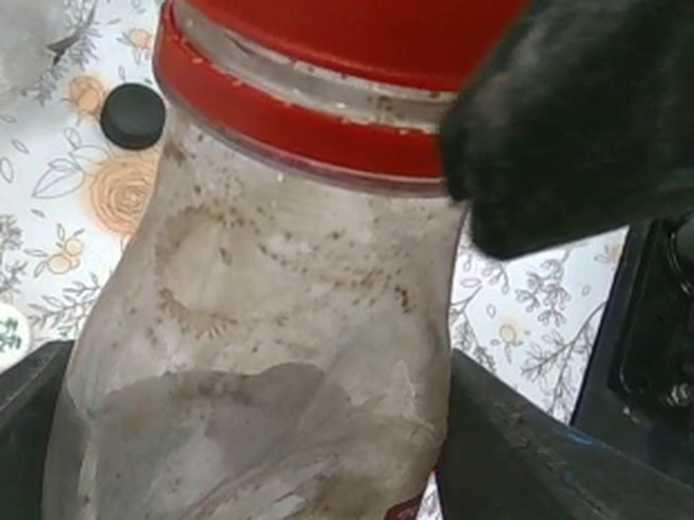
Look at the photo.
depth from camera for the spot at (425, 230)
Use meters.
0.097 m
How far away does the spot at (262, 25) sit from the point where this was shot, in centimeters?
7.6 cm
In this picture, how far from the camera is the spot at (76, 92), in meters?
0.401 m
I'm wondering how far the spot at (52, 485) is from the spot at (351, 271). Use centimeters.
5.4 cm
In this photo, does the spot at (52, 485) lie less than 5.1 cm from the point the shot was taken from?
No
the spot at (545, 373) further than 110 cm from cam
No
